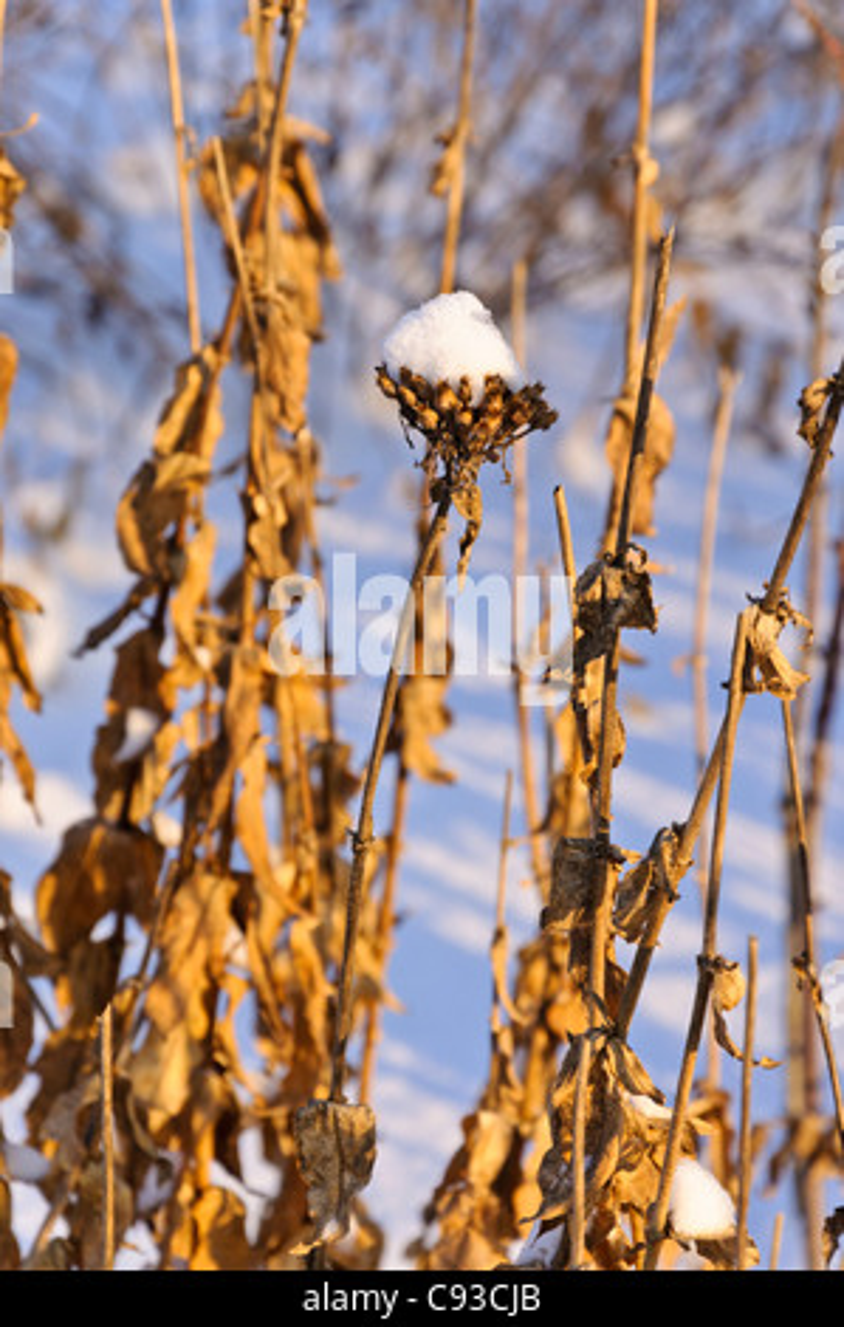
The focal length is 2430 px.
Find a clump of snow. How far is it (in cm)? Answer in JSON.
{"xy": [453, 345], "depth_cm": 70.0}
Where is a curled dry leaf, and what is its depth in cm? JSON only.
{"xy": [334, 1161], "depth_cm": 75.9}
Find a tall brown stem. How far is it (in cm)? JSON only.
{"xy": [371, 797], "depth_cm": 72.5}
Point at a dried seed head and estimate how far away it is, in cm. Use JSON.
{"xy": [464, 419], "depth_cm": 67.8}
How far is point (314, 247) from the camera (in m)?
1.12
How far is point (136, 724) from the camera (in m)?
1.05
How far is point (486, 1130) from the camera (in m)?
1.03
